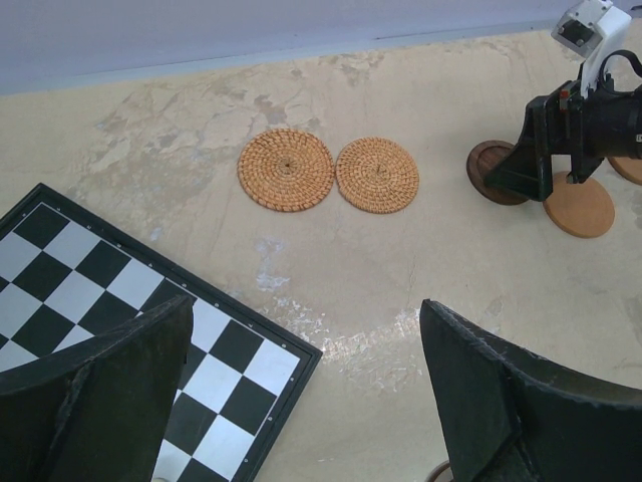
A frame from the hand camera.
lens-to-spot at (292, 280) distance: 39.0 centimeters
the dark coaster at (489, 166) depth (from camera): 47.0 centimeters
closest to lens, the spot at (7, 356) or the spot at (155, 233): The spot at (7, 356)
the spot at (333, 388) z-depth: 35.7 centimeters
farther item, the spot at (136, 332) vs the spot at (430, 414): The spot at (430, 414)
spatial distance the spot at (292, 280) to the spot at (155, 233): 14.5 centimeters
